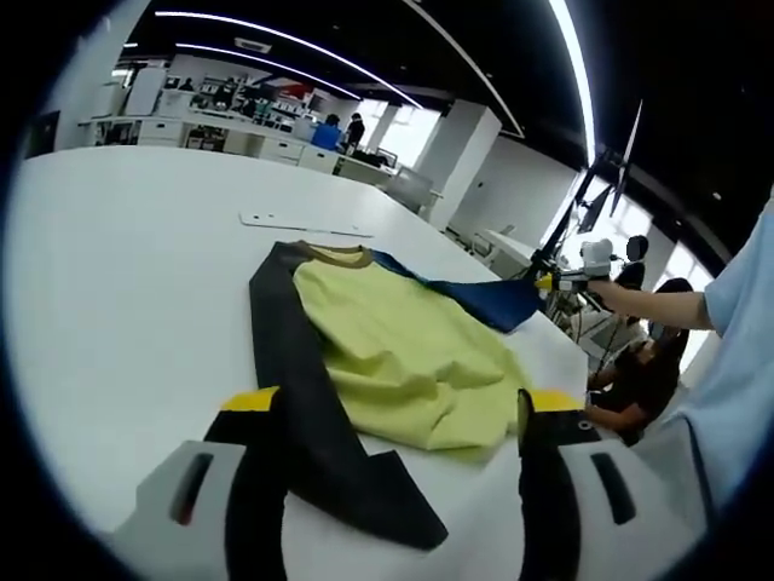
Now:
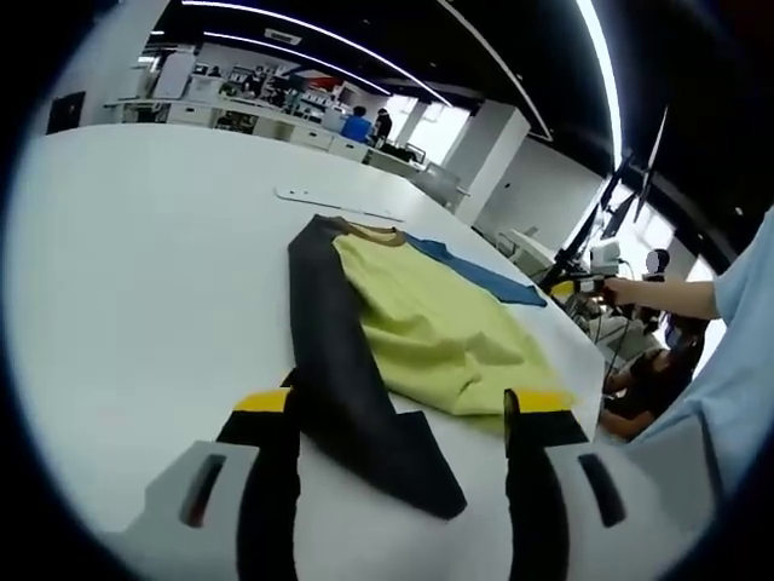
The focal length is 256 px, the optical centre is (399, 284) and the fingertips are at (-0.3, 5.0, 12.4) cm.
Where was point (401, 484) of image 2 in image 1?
[378, 522]
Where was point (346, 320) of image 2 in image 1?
[310, 359]
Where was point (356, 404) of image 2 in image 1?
[325, 446]
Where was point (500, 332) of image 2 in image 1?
[474, 353]
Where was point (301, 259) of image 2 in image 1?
[262, 296]
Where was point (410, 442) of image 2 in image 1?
[384, 480]
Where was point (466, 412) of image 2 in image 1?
[440, 446]
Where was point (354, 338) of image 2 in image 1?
[319, 378]
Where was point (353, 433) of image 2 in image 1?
[324, 476]
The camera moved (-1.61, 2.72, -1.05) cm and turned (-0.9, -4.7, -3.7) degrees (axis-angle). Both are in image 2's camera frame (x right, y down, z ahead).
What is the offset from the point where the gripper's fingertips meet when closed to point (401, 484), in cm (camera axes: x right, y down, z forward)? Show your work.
Same point in image 1: (378, 522)
Lens distortion: too large to triangulate
Depth ≈ 11.8 cm
Right of the camera ≈ 0.2 cm
Down from the camera ≈ 11.9 cm
From the fingertips = (right, down, depth) - fingertips = (0.2, 11.9, 11.8) - (-0.3, 5.0, 12.4) = (0.5, 6.9, -0.6) cm
Between the fingers? no
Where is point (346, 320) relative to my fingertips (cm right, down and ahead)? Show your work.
Same point in image 1: (310, 359)
Lens distortion: too large to triangulate
Depth ≈ 19.5 cm
Right of the camera = (x - centre x) × depth / focal length = (346 - 399) × 19.5 / 256 = -4.0 cm
Down from the camera = (y - centre y) × depth / focal length = (320 - 284) × 19.5 / 256 = 2.7 cm
From the fingertips = (right, down, depth) - fingertips = (-4.0, 2.7, 19.5) - (-0.3, 5.0, 12.4) = (-3.7, -2.3, 7.1) cm
Between the fingers? no
